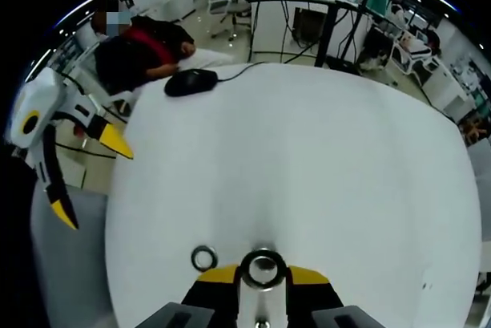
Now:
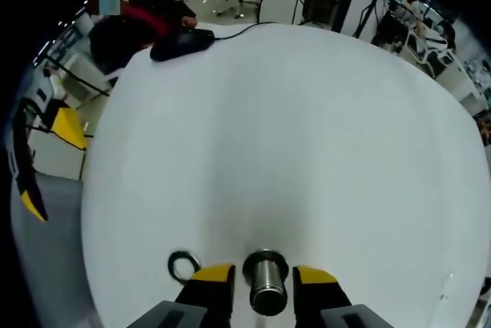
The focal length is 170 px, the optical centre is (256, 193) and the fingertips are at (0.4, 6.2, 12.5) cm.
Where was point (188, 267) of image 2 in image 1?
[208, 258]
